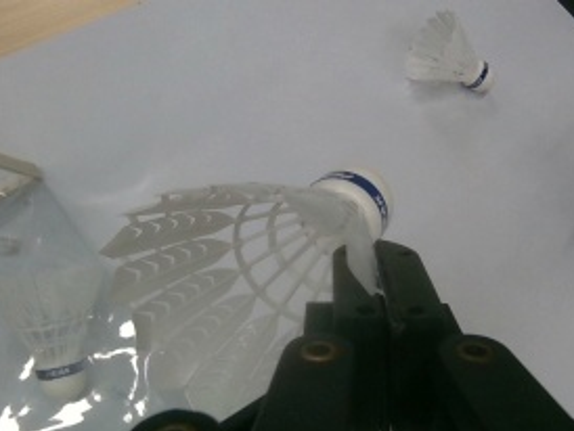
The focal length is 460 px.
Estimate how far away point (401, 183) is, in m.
0.388
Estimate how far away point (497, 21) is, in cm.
47.5
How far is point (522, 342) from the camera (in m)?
0.373
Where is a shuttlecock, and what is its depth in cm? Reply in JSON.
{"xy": [45, 298], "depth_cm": 28.8}
